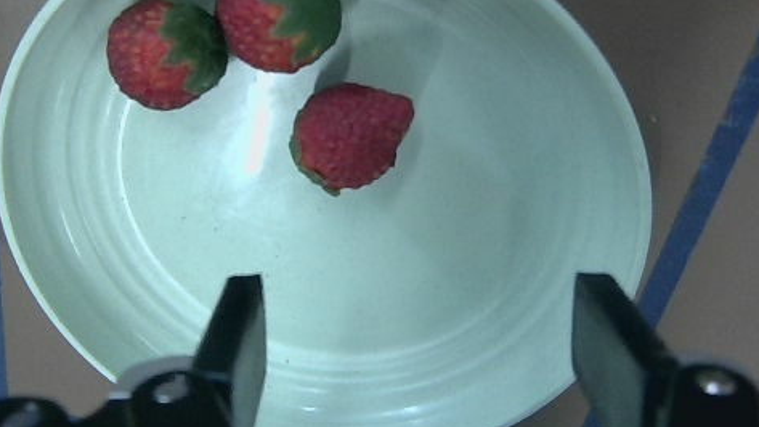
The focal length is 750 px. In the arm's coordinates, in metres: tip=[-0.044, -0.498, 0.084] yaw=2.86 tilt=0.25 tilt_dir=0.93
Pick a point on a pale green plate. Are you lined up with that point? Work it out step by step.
Pale green plate: at (419, 288)
Spot straight below the gripper: (431, 142)
Error right in the image ≈ -0.004 m
Error up in the image ≈ -0.055 m
Image right, in the arm's axes = (cos(yaw), sin(yaw)) = (cos(2.86), sin(2.86)) = (-0.961, 0.278)
Image up, in the arm's axes = (-sin(yaw), cos(yaw)) = (-0.278, -0.961)
Move = error right · image right + error up · image up = -0.004 · (-0.961, 0.278) + (-0.055) · (-0.278, -0.961) = (0.019, 0.052) m
Goal = tip + move = (-0.044, -0.498) + (0.019, 0.052) = (-0.025, -0.446) m
Length of the move = √(0.019² + 0.052²) = 0.055 m
Lined up (within 0.02 m)? 0.055 ≥ 0.02, so no
